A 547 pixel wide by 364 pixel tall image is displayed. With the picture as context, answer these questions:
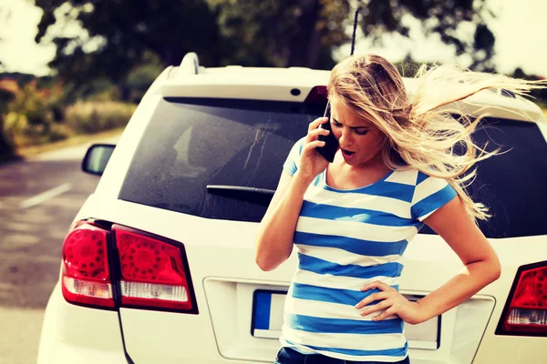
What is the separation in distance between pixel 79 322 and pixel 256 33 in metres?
27.4

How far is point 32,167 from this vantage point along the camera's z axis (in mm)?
16922

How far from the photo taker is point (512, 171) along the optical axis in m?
2.50

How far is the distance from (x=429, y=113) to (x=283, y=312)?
0.85 meters

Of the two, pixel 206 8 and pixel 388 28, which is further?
pixel 206 8

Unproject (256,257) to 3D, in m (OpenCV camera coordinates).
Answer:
(-0.05, 0.22, 1.85)

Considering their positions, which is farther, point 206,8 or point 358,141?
point 206,8

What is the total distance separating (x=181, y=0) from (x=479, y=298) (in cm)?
3102

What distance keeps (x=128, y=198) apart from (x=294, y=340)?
2.86ft

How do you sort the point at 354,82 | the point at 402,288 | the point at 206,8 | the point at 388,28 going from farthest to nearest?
the point at 206,8, the point at 388,28, the point at 402,288, the point at 354,82

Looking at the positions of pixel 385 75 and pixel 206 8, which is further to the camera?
pixel 206 8

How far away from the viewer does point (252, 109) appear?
258cm

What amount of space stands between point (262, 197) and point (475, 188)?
0.80 metres

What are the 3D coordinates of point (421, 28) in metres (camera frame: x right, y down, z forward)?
(5.24, -5.44, 23.09)

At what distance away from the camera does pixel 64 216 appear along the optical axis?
31.7 ft

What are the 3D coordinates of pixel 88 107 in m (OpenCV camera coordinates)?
(-10.18, -4.10, 36.00)

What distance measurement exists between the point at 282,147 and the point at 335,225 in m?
0.83

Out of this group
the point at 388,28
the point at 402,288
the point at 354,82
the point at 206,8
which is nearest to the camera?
the point at 354,82

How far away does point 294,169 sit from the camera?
183 centimetres

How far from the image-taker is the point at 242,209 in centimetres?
232

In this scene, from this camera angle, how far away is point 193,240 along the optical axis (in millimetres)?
2189

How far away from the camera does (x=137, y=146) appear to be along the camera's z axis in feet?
8.13

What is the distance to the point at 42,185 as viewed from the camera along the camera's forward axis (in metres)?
13.4
